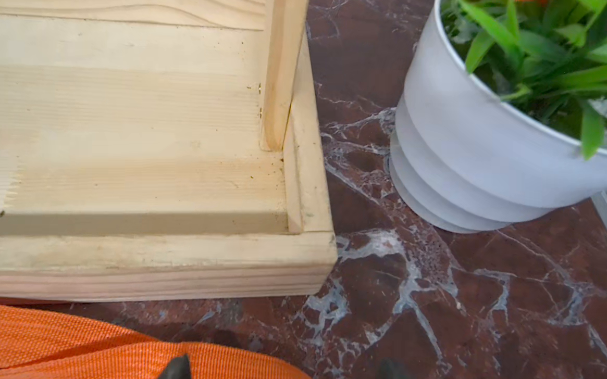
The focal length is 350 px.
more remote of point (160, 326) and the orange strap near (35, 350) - Point (160, 326).
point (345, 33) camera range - 344 mm.
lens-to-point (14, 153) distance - 218 mm.
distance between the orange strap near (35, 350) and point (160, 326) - 58 mm.
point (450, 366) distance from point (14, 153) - 299 mm.
